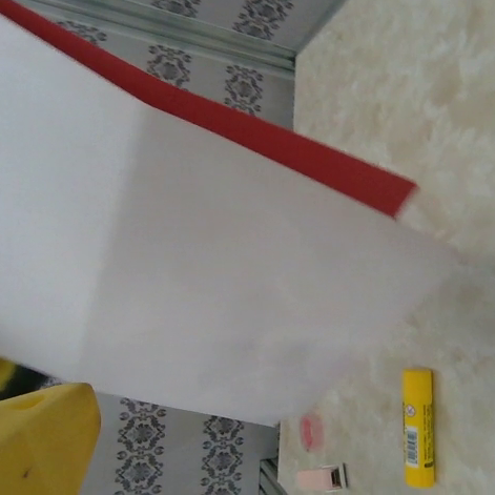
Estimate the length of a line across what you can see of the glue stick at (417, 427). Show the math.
Real size ≈ 2.5 cm
Edges: (403, 428), (432, 427)
Size in pixels = √((432 − 403)² + (428 − 427)²) = 29 px
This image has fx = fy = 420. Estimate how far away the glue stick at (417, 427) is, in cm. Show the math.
Depth = focal length × real size / size in pixels = 420 × 2.5 / 29 = 36.2 cm
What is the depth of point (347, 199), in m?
0.111
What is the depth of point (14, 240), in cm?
11.8
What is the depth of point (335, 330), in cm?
13.7
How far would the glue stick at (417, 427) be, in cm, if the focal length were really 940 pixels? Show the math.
Depth = focal length × real size / size in pixels = 940 × 2.5 / 29 = 81.0 cm
